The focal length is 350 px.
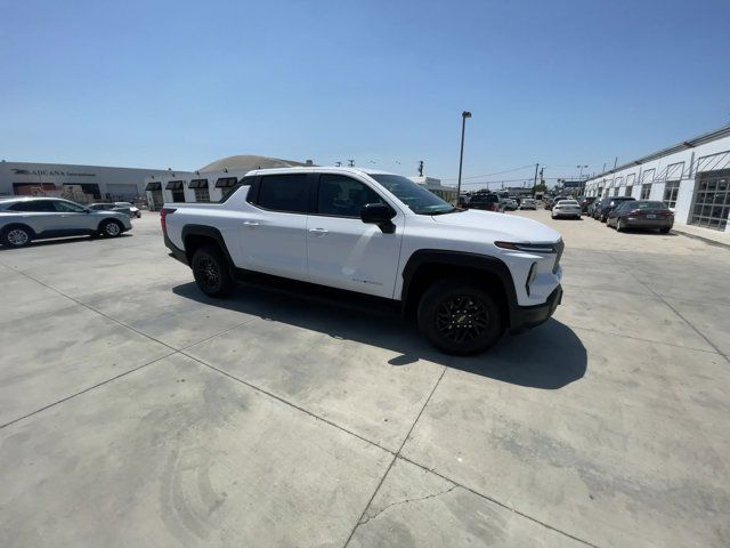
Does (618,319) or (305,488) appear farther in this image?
(618,319)

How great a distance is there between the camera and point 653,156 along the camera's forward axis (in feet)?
85.8

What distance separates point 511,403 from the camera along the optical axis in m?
2.83

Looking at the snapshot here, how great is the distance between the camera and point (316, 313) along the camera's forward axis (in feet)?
15.8

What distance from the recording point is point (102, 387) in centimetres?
306

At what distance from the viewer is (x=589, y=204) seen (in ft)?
95.4

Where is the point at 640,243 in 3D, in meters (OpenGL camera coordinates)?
(9.15, 1.00, -11.61)

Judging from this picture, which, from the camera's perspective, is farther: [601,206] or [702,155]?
[601,206]

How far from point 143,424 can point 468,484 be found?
2.32 meters

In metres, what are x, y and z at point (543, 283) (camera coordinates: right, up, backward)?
(1.62, -0.09, -3.17)

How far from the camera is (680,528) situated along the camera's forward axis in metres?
1.81

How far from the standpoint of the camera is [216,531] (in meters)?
1.80

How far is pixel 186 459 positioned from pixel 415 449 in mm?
1493

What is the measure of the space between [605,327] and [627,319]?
0.57 metres

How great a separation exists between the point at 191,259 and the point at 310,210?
2524 mm

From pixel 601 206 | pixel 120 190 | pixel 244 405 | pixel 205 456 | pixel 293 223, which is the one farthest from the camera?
pixel 120 190

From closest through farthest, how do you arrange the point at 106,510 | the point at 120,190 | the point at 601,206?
the point at 106,510, the point at 601,206, the point at 120,190

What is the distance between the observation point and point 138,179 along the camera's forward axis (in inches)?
2601

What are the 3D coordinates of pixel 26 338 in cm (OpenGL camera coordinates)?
(-398, -76, -412)

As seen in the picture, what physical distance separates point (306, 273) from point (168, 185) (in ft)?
152

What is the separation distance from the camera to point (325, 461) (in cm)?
224

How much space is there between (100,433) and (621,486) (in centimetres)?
343

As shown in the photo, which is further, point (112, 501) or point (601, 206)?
point (601, 206)
